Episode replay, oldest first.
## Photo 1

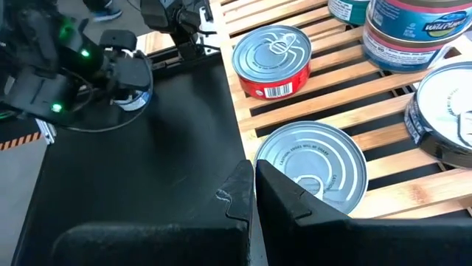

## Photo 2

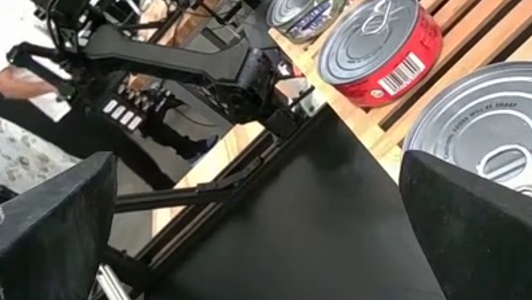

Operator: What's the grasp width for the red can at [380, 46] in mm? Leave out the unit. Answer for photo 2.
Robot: 77
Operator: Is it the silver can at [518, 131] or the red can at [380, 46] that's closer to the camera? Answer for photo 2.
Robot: silver can
